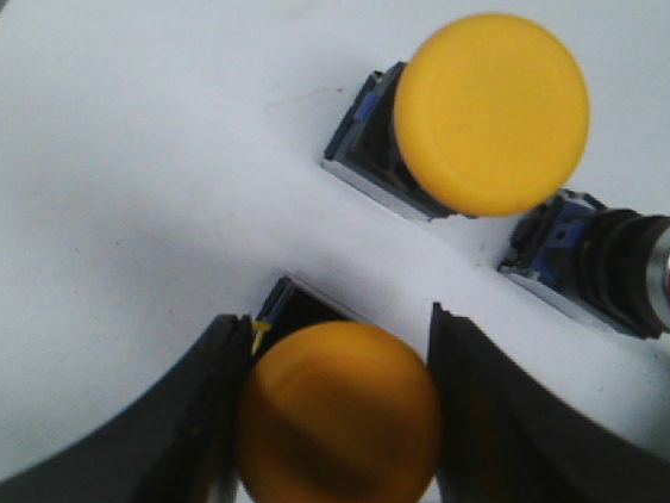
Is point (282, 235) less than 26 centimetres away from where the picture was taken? yes
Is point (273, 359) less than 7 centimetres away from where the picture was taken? no
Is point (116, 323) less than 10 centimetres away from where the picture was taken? no
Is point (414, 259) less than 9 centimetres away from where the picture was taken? no
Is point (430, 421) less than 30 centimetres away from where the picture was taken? yes
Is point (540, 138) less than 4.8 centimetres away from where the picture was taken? no
